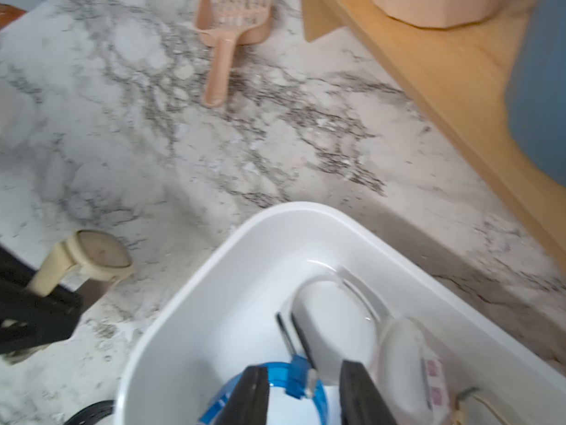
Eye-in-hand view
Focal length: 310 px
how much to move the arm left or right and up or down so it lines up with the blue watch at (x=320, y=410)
1.4 centimeters right, 8.1 centimeters down
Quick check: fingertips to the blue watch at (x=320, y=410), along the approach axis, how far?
4.3 centimeters
